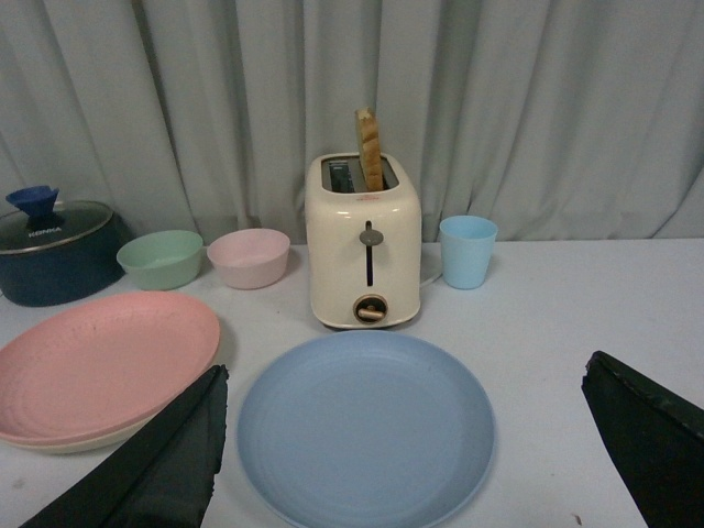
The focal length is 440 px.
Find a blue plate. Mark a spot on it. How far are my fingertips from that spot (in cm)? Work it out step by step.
Where the fingertips would meet: at (386, 367), depth ≈ 10.0 cm
Blue plate: at (365, 428), depth ≈ 39.4 cm
Forward = object depth - fingertip depth = 39.4 - 10.0 = 29.4 cm
Right of the fingertips ≈ 0.4 cm
Down from the fingertips ≈ 12.1 cm
Total distance = √(forward² + right² + down²) = √(29.4² + 0.4² + 12.1²) = 31.8 cm
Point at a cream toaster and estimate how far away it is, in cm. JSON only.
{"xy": [363, 233], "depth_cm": 44.2}
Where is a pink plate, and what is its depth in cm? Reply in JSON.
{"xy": [96, 369], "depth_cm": 46.8}
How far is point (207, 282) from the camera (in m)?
0.626
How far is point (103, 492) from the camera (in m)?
0.067
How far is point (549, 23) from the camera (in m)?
0.535
